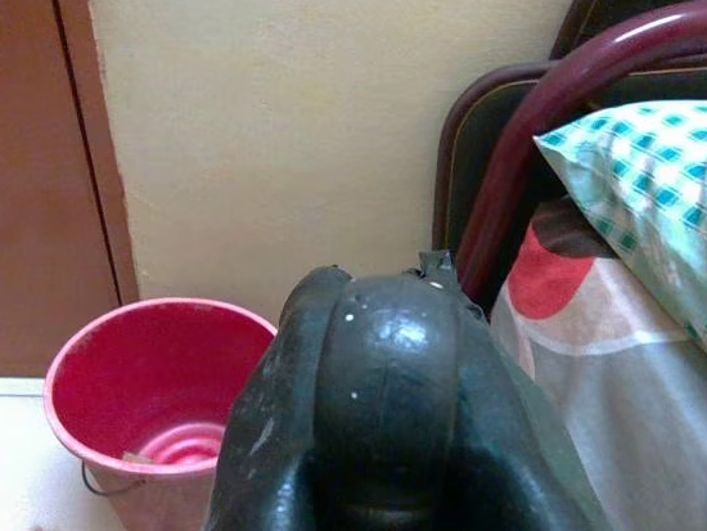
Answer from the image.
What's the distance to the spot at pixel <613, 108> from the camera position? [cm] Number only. 49.3
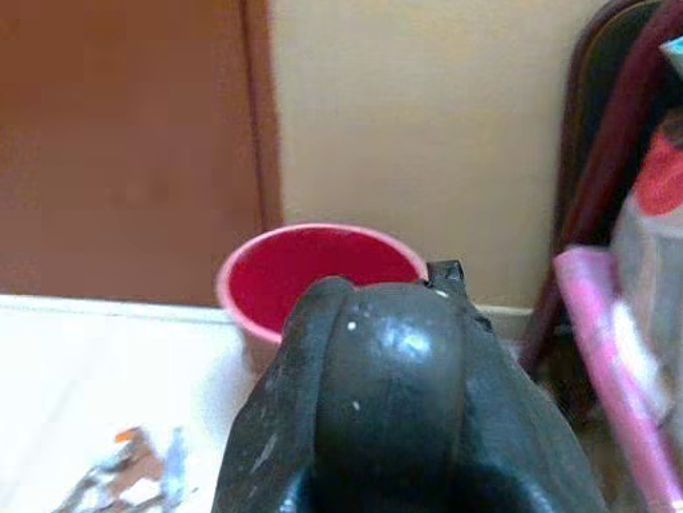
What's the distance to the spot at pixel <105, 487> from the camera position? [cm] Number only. 83.6
